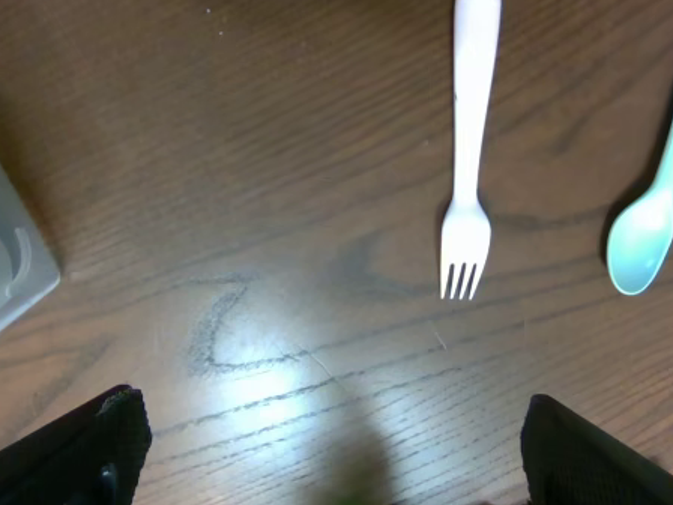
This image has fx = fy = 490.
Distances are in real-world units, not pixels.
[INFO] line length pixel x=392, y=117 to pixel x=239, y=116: 8 centimeters
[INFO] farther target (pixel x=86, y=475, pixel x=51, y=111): Pixel x=51, y=111
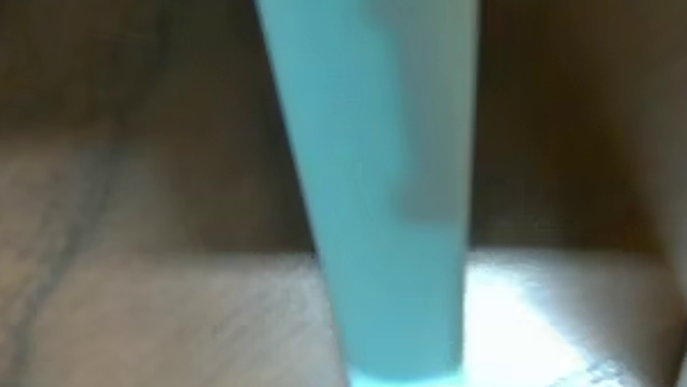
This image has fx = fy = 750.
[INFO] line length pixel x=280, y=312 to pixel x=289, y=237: 1 centimeter
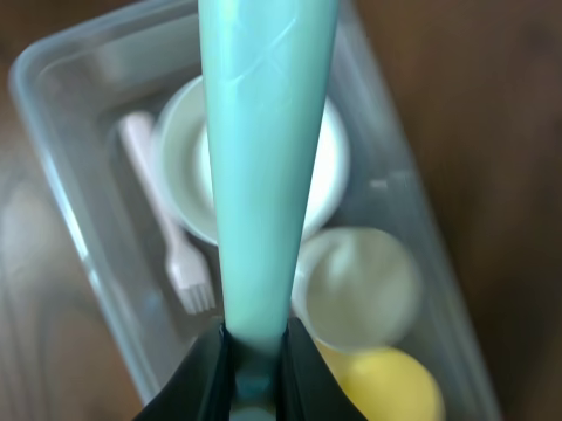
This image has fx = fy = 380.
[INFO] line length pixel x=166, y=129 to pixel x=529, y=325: 36 centimeters
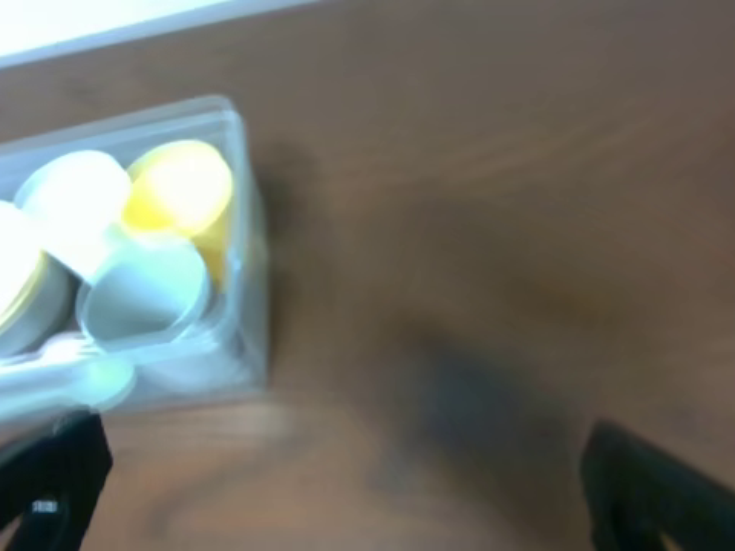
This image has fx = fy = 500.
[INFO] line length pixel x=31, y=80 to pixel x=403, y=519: 66 centimeters
